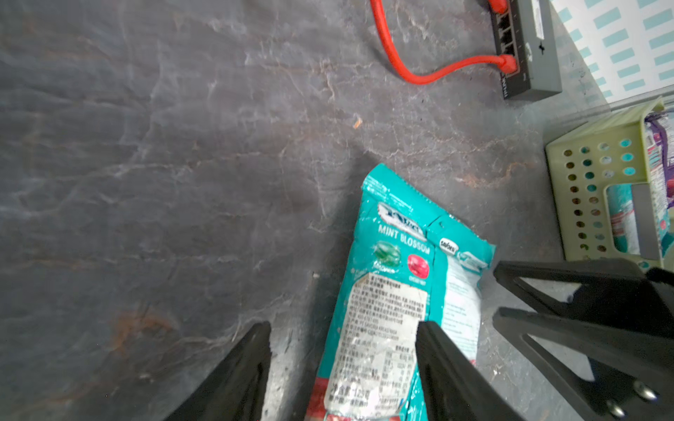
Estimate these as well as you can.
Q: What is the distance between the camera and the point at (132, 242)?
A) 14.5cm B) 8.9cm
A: B)
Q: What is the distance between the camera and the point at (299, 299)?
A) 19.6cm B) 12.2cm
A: B)
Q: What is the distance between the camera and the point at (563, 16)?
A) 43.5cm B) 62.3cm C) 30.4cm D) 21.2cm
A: A)
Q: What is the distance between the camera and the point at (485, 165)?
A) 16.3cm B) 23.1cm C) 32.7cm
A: B)
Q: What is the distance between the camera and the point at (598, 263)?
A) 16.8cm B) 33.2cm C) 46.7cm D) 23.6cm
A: A)
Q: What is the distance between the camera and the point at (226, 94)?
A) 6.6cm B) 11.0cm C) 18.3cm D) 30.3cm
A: B)
